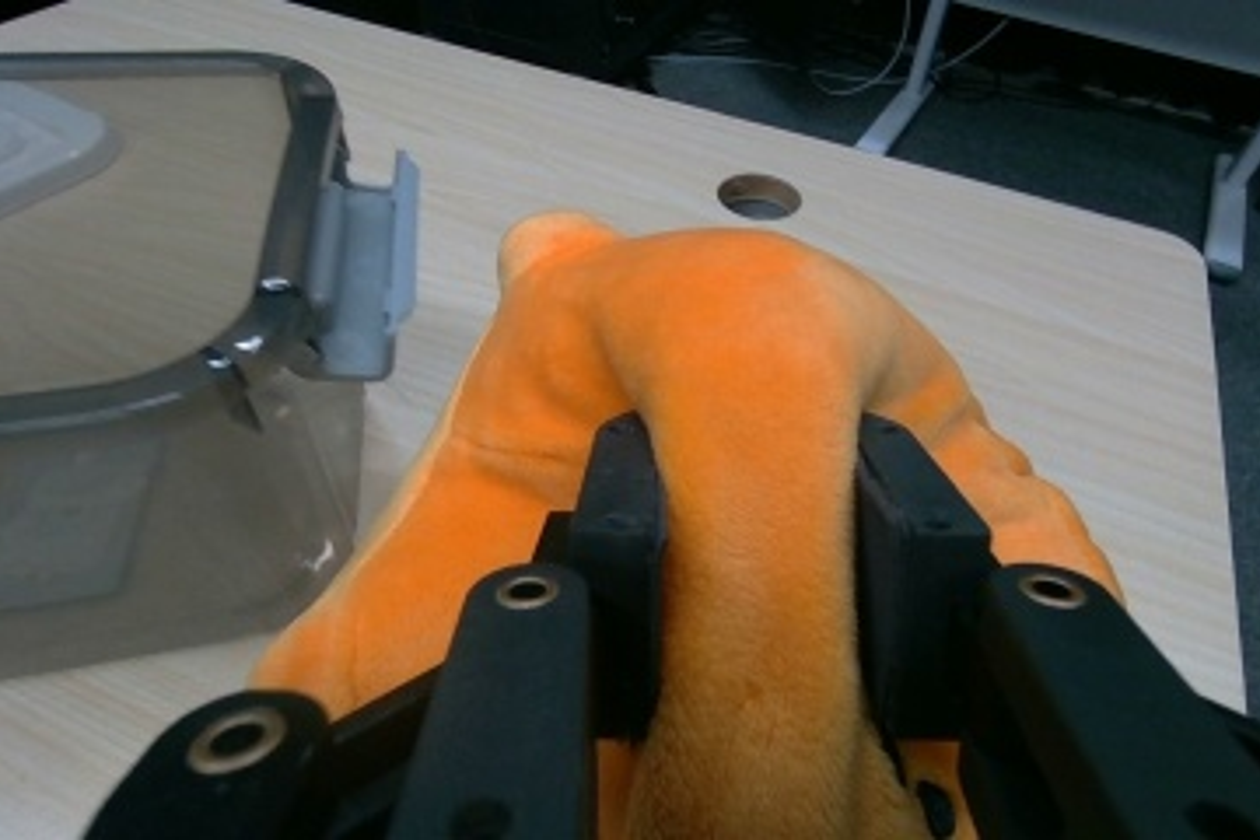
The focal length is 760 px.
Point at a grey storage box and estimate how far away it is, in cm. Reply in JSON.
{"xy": [155, 446], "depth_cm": 17.3}
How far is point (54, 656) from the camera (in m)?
0.24
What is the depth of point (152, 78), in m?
0.24
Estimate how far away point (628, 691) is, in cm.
7.7
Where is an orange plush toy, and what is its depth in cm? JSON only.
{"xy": [712, 330], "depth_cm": 9.6}
